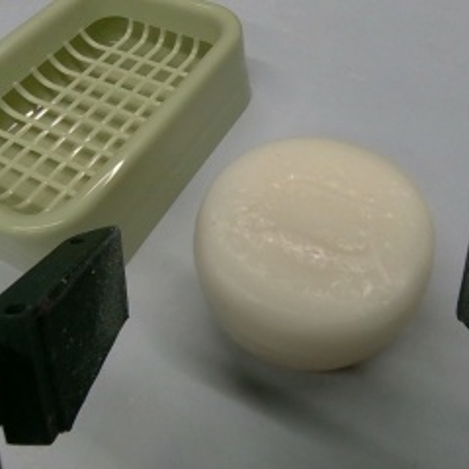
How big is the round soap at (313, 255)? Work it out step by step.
Actual size ≈ 6.0 cm
Opposite edges: (196, 255), (432, 255)
Size in pixels = 432 - 196 = 236 px
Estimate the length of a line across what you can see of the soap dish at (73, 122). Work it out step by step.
Actual size ≈ 9.2 cm
Opposite edges: (4, 40), (173, 202)
Size in pixels = √((173 - 4)² + (202 - 40)²) = 234 px
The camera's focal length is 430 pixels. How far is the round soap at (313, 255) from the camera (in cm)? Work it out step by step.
Distance = focal length · actual size / size in pixels = 430 · 6.0 / 236 = 10.9 cm
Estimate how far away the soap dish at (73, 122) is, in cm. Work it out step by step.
Distance = focal length · actual size / size in pixels = 430 · 9.2 / 234 = 16.9 cm
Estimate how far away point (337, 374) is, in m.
0.126
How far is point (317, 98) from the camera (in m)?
0.187
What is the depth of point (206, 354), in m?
0.130
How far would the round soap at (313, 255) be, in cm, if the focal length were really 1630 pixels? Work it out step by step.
Distance = focal length · actual size / size in pixels = 1630 · 6.0 / 236 = 41.4 cm
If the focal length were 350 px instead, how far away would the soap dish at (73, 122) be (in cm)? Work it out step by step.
Distance = focal length · actual size / size in pixels = 350 · 9.2 / 234 = 13.8 cm
